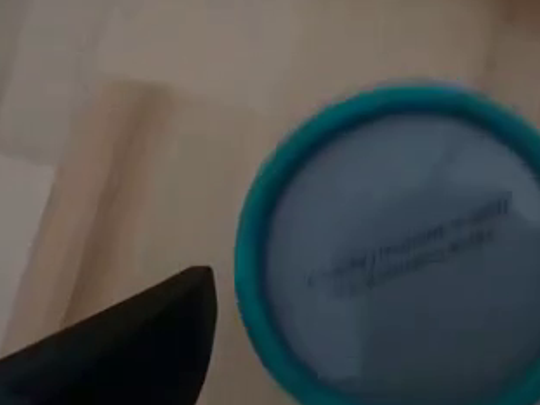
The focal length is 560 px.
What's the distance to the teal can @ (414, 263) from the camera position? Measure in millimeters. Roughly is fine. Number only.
97
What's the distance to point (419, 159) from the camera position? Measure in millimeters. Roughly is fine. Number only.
99
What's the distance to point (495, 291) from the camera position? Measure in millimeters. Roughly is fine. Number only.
93
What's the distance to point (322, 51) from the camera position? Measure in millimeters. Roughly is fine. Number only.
142
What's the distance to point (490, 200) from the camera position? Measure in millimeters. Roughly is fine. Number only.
95
